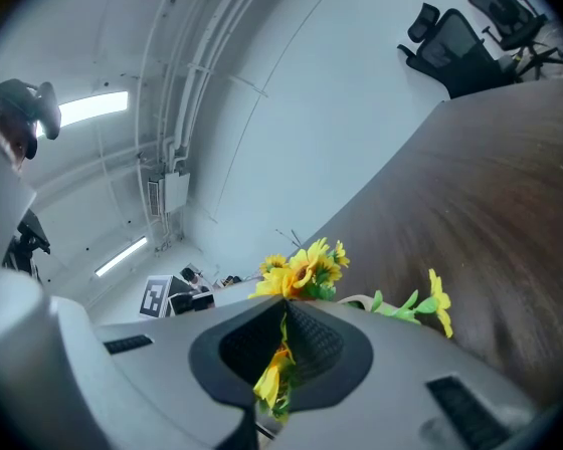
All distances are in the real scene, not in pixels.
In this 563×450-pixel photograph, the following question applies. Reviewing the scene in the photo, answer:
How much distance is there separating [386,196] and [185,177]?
2876 millimetres

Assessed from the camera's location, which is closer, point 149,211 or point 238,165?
point 238,165

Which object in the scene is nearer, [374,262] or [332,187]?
[374,262]

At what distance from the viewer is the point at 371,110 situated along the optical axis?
3.552ft

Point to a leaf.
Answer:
[283, 402]

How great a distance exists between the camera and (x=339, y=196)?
5.629 feet

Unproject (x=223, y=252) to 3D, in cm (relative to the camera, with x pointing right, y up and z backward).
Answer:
(-140.8, -68.2, -357.0)

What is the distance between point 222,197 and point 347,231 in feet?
8.155

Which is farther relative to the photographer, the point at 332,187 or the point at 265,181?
the point at 265,181

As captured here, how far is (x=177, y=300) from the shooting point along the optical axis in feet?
0.522

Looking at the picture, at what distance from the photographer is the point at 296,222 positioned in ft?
7.189

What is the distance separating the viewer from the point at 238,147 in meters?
1.908

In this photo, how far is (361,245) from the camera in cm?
35.0

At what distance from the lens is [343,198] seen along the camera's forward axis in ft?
5.612

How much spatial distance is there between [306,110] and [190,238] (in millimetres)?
4254

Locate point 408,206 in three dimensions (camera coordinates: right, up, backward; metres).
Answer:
(0.274, 0.037, -0.267)

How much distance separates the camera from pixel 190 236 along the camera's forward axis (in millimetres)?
3956

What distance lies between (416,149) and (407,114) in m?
1.224
